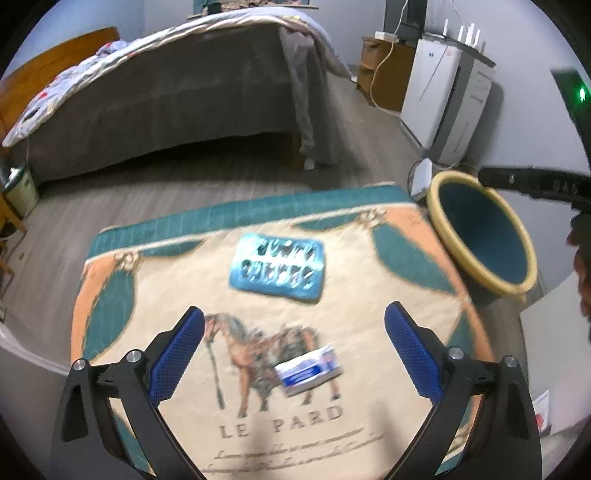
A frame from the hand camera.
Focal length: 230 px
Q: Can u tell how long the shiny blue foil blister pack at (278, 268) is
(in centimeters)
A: about 10 centimetres
